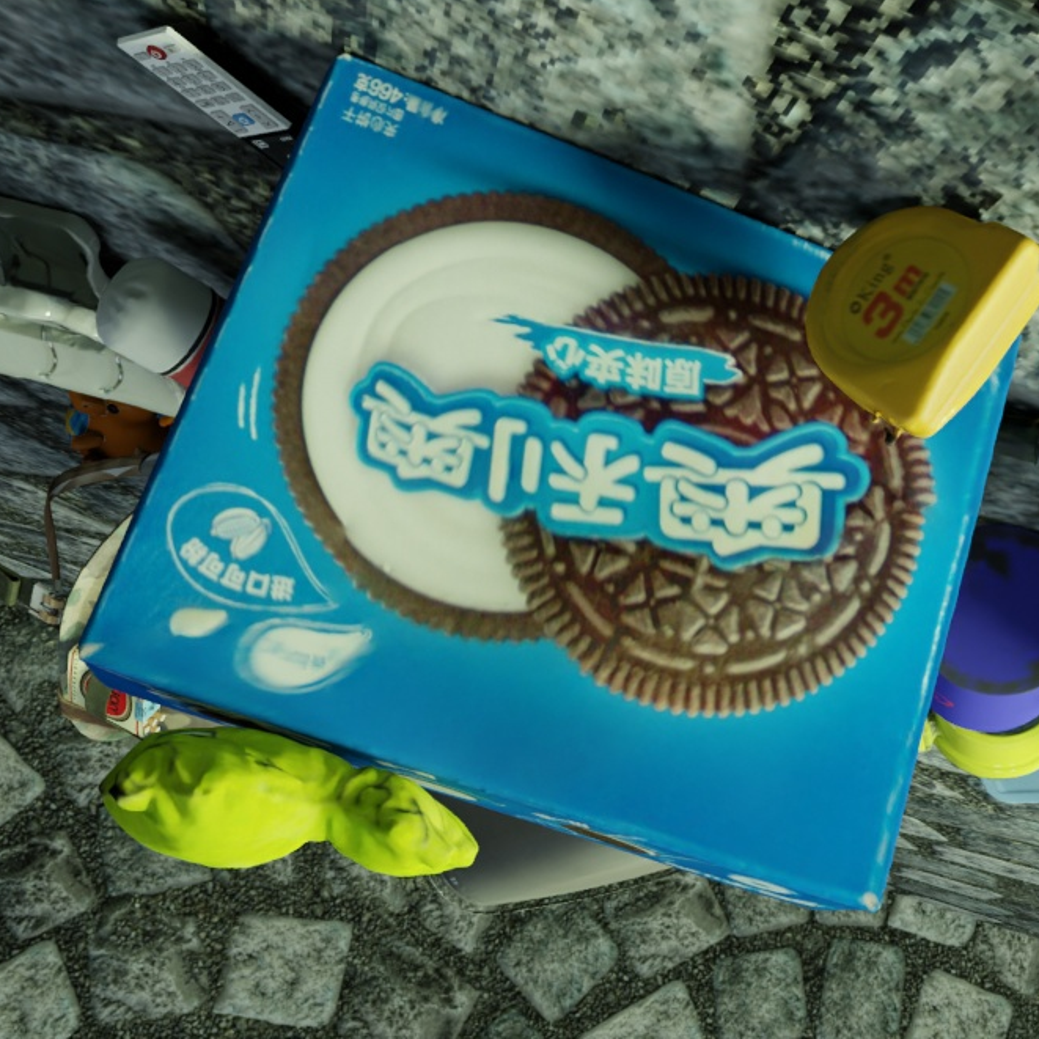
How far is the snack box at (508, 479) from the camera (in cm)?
44.6
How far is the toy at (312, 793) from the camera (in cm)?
38.4
